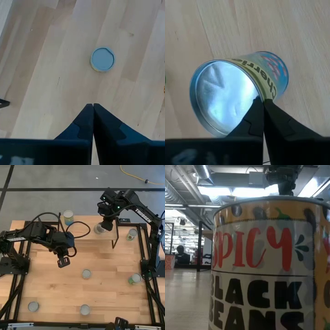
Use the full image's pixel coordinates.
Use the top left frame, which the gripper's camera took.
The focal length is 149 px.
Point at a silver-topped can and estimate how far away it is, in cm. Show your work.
Pixel: (103, 59)
Endpoints: (90, 59), (114, 59)
Apparent size = 114 - 90 = 24 px
Actual size ~ 6.7 cm
Distance from the camera = focal length * actual size / apparent size = 149 * 6.7 / 24 = 41.6 cm
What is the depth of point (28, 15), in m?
0.419
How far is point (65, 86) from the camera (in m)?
0.417
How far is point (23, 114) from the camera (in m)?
0.410
